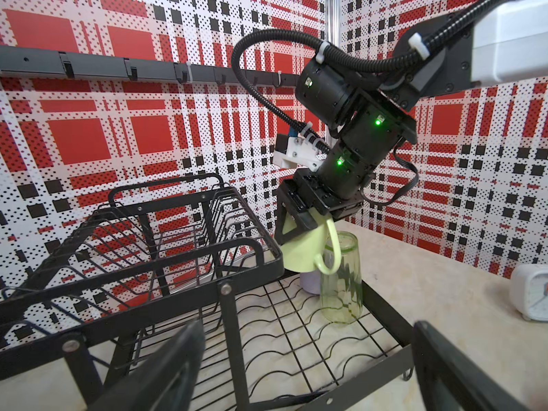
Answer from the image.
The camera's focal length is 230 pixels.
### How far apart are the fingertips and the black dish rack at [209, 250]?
4.3 inches

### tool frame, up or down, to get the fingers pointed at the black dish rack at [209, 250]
down

